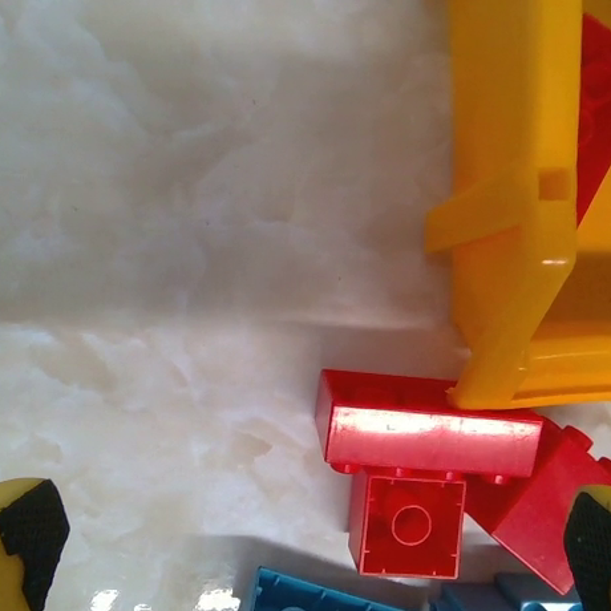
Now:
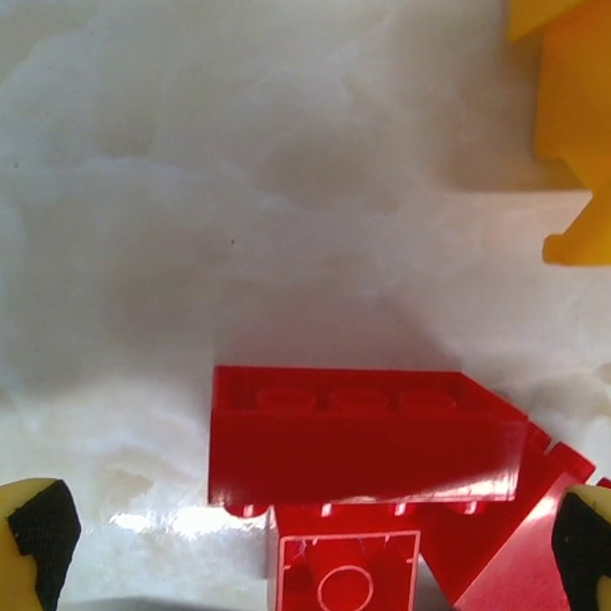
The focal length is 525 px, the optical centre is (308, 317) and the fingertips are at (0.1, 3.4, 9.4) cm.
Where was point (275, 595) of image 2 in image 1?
[361, 529]
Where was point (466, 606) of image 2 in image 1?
[500, 536]
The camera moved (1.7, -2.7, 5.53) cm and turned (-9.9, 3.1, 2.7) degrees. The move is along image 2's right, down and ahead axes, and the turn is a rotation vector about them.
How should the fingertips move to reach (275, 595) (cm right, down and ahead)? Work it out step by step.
Match in image 1: (361, 529)
Lens distortion: small
With the camera's turn undone = (361, 529) rotated by (9.9, -3.1, -2.7) degrees = (338, 427)
Disparity in y = 427 - 595 = -168 px
Pixels from centre = 427 - 317 = 110 px
Depth = (focal length * move down - pixels from centre * move ahead) / disparity = (525 * (-2.7) - 110 * 5.53) / (-168) = (-1417.5 - 608.3) / (-168) = -2025.8 / (-168) = 12.1 cm
Right of the camera = (x - centre x) * depth / focal length = (275 - 308) * 12.1 / 525 = -0.8 cm
Down from the camera = (y - centre y) * depth / focal length = (595 - 317) * 12.1 / 525 = 6.4 cm
Offset = (right, down, depth) - fingertips = (-0.8, 6.4, 12.1) - (0.1, 3.4, 9.4) = (-0.9, 3.0, 2.7) cm
Between the fingers? no
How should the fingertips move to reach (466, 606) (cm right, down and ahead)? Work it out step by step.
Match in image 1: (500, 536)
Lens distortion: small
With the camera's turn undone = (500, 536) rotated by (9.9, -3.1, -2.7) degrees = (467, 425)
Disparity in y = 425 - 606 = -181 px
Pixels from centre = 425 - 317 = 108 px
Depth = (focal length * move down - pixels from centre * move ahead) / disparity = (525 * (-2.7) - 108 * 5.53) / (-181) = (-1417.5 - 597.24) / (-181) = -2014.74 / (-181) = 11.1 cm
Right of the camera = (x - centre x) * depth / focal length = (466 - 308) * 11.1 / 525 = 3.3 cm
Down from the camera = (y - centre y) * depth / focal length = (606 - 317) * 11.1 / 525 = 6.1 cm
Offset = (right, down, depth) - fingertips = (3.3, 6.1, 11.1) - (0.1, 3.4, 9.4) = (3.2, 2.7, 1.7) cm
Between the fingers? no
